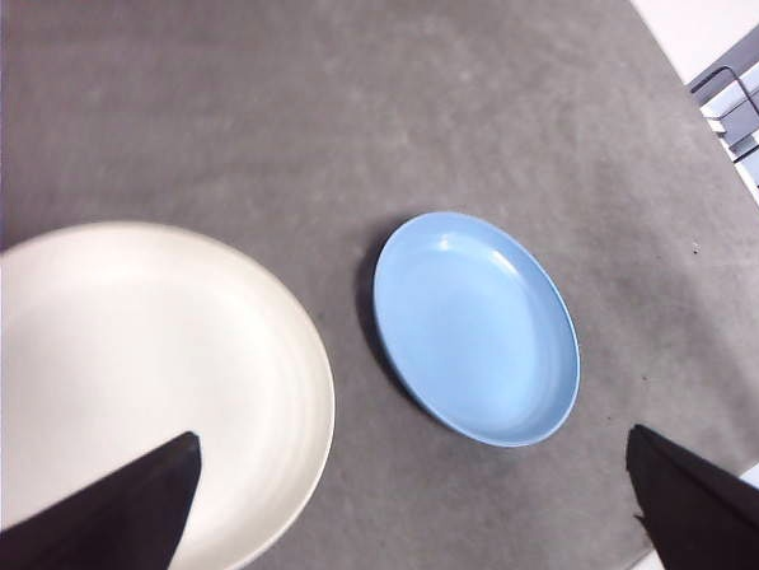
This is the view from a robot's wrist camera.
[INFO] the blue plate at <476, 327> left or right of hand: Right
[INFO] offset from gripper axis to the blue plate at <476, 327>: Right 1.9 inches / down 4.4 inches
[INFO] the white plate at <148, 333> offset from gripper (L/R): Left 6.2 inches
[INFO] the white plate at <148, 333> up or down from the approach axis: Down
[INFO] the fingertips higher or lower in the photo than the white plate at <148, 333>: Lower
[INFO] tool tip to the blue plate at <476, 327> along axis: 13.1 inches
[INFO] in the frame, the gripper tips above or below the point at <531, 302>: Below
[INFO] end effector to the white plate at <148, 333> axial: 8.1 inches
